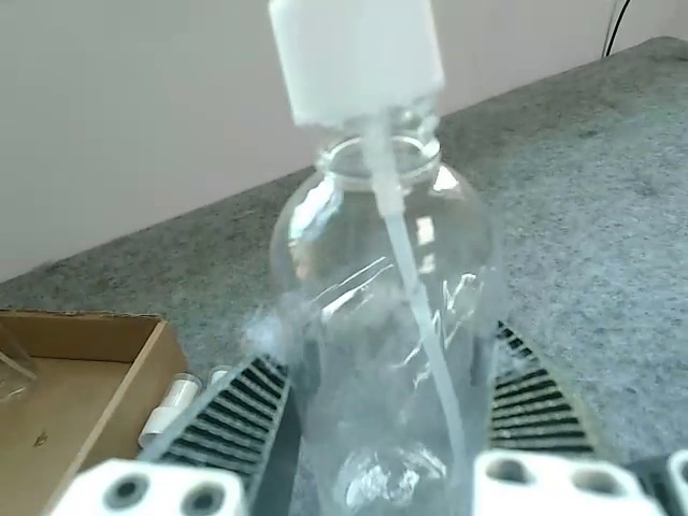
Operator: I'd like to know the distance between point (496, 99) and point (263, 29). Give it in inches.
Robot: 10.9 in
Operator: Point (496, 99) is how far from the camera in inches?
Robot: 21.4 in
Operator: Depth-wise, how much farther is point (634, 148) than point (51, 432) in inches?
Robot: 5.7 in
